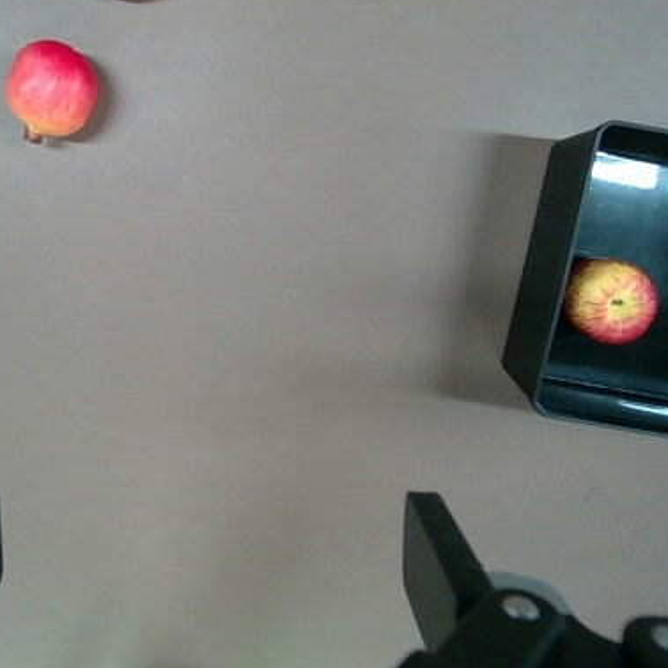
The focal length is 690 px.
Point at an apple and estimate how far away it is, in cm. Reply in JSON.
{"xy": [612, 300], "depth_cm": 58.0}
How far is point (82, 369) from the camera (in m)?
0.666
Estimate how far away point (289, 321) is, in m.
0.655
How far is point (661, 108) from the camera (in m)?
0.623
